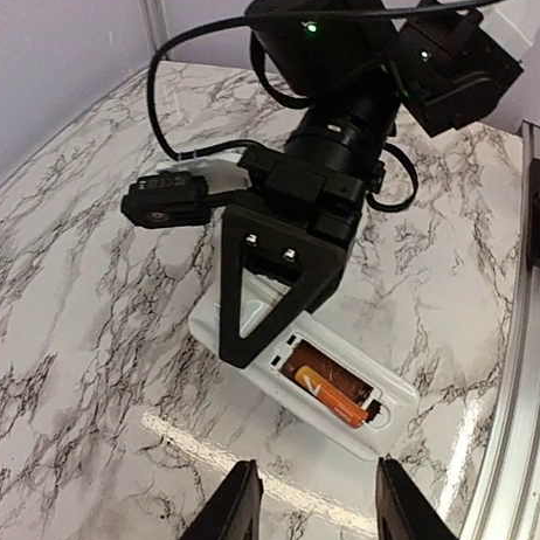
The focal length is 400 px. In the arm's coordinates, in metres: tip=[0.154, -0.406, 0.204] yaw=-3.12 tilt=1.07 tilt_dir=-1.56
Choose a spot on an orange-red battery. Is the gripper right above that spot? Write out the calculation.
Orange-red battery: at (310, 379)
Spot straight below the gripper: (316, 512)
Offset right in the picture ≈ -0.003 m
Offset up in the picture ≈ 0.063 m
Picture right, in the arm's axes = (cos(yaw), sin(yaw)) = (cos(-3.12), sin(-3.12)) = (-1.000, -0.022)
Picture up, in the arm's axes = (-sin(yaw), cos(yaw)) = (0.022, -1.000)
Move = offset right * picture right + offset up * picture up = -0.003 * (-1.000, -0.022) + 0.063 * (0.022, -1.000) = (0.004, -0.063) m
New position = tip + move = (0.154, -0.406) + (0.004, -0.063) = (0.158, -0.469) m
Length of the move = sqrt(0.004^2 + (-0.063)^2) = 0.063 m
Lined up (within 0.02 m)? 0.063 >= 0.02, so no
